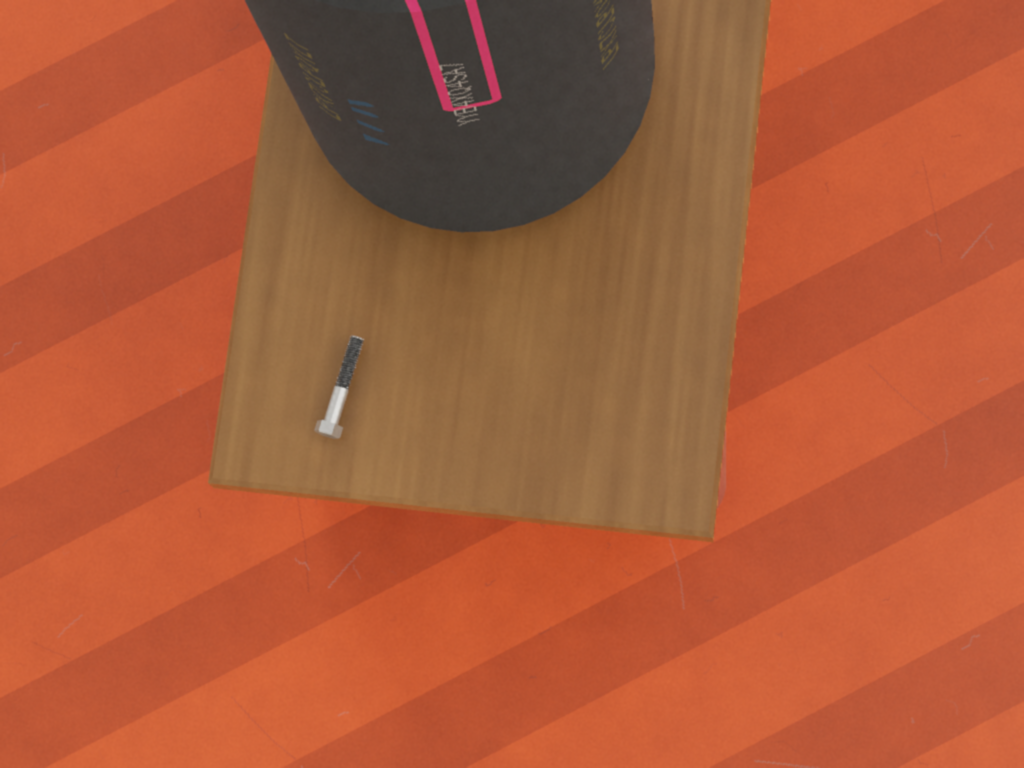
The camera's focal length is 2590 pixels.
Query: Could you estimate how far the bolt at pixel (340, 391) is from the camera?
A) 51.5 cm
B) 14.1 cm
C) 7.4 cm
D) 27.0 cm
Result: A)
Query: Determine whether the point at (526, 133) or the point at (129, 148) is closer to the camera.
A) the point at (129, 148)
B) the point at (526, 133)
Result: B)
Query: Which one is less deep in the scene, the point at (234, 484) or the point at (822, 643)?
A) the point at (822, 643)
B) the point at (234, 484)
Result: B)
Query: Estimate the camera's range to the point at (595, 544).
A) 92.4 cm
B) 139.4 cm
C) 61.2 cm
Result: C)
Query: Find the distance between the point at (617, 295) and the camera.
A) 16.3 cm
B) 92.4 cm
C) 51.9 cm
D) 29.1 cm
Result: C)
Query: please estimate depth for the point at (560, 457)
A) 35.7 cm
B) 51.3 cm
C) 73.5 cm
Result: B)
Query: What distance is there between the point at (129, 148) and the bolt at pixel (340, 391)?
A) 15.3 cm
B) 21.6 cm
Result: A)
